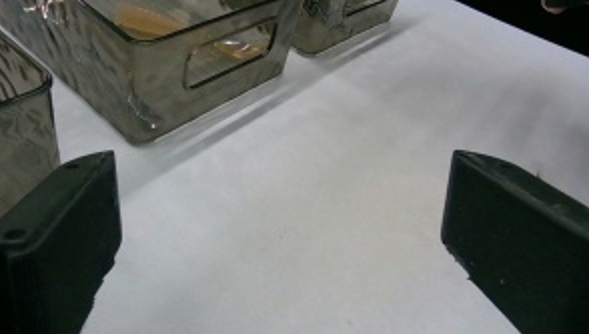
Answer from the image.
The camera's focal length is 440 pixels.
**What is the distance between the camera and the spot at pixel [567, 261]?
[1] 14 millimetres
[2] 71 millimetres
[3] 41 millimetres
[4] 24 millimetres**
2

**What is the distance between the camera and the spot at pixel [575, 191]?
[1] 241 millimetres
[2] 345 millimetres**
2

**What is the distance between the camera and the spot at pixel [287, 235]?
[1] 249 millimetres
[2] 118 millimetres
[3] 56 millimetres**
1

